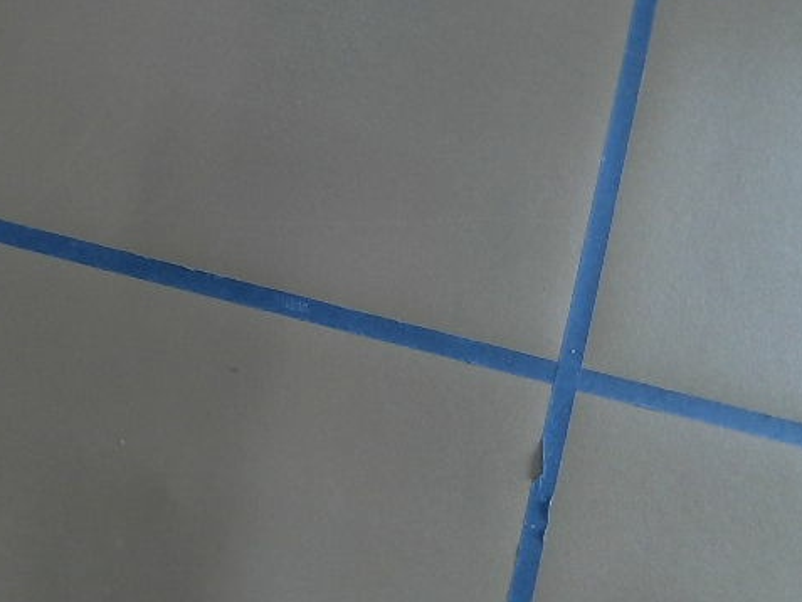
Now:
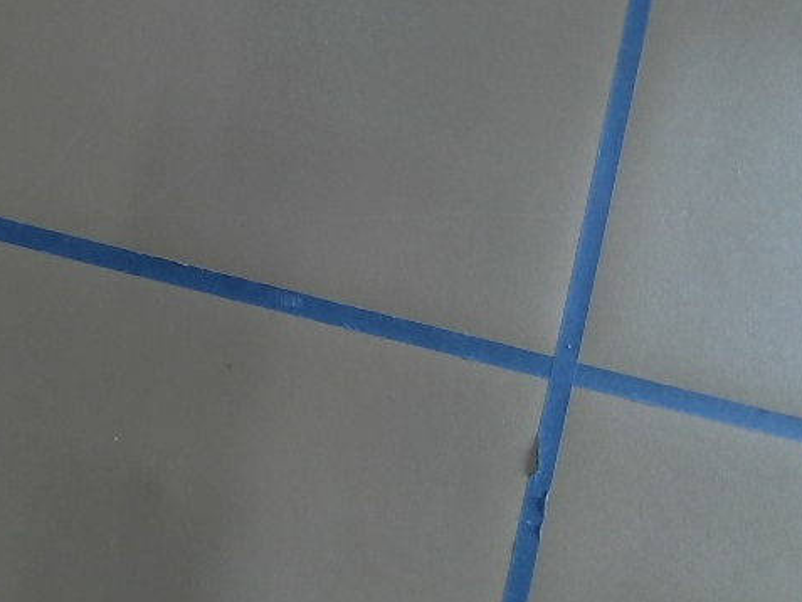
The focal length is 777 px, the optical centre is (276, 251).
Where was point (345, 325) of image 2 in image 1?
[350, 329]
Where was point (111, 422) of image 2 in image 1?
[118, 425]
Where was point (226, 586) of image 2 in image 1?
[231, 588]
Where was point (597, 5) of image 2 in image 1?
[602, 13]
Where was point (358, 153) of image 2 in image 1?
[364, 159]
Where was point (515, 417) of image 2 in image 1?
[519, 422]
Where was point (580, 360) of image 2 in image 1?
[585, 365]
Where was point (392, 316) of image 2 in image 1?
[397, 321]
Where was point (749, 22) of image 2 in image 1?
[752, 30]
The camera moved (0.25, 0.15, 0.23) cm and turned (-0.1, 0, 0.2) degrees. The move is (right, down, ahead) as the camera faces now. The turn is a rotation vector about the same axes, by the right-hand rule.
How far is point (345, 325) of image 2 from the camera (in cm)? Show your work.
Match in image 1: (350, 329)
Lens distortion: small
Without the rotation = (350, 329) rotated by (0.1, 0, -0.2) degrees = (350, 327)
Parallax in x = 350 - 345 = 5 px, too small to triangulate
Estimated depth ≈ 33.7 cm
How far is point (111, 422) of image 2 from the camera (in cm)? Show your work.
Match in image 1: (118, 425)
Lens distortion: small
Without the rotation = (118, 425) rotated by (0.1, 0, -0.2) degrees = (119, 424)
Parallax in x = 119 - 111 = 8 px, too small to triangulate
Estimated depth ≈ 33.0 cm
